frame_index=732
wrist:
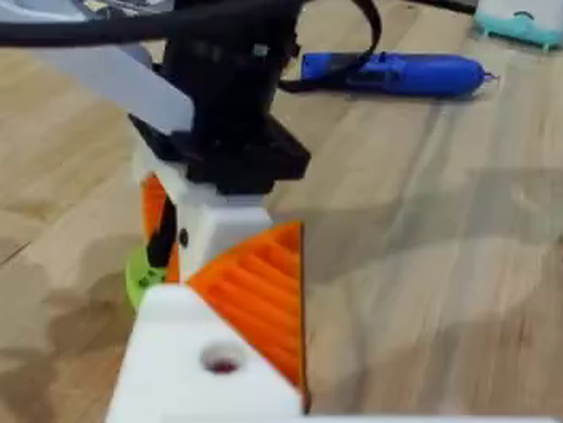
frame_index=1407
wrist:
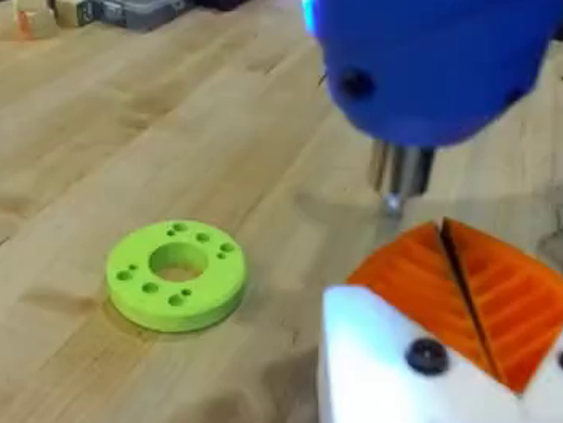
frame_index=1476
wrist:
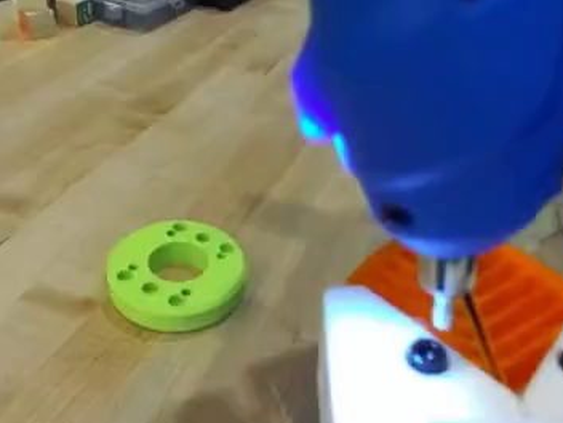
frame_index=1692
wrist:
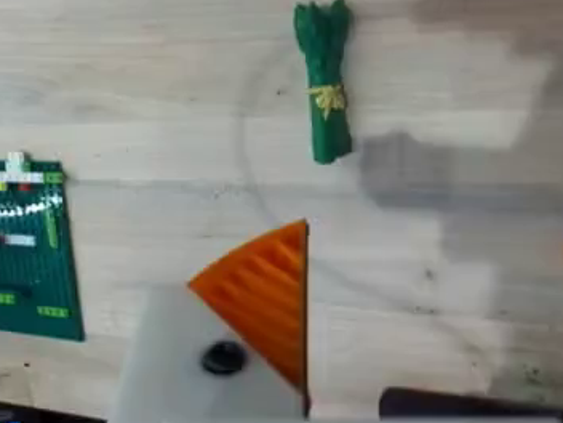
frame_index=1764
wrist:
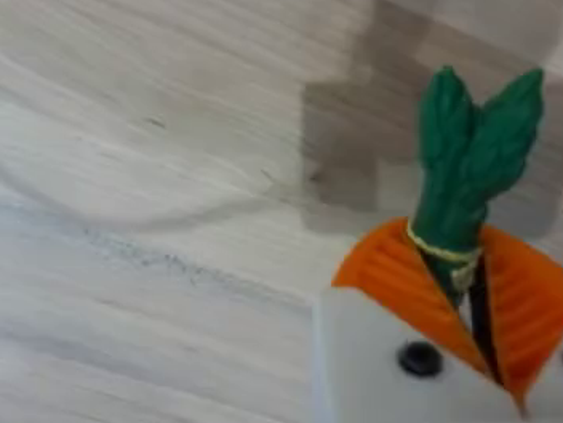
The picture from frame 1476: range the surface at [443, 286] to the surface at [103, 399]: 0.241 metres.
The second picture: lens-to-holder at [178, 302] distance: 0.355 metres.
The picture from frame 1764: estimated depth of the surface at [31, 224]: 0.270 metres.
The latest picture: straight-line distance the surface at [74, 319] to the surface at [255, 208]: 0.119 metres.
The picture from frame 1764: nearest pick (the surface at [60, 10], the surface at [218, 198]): The surface at [60, 10].
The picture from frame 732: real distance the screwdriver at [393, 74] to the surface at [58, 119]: 0.341 metres.
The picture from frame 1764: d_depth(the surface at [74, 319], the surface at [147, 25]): 0.086 metres.
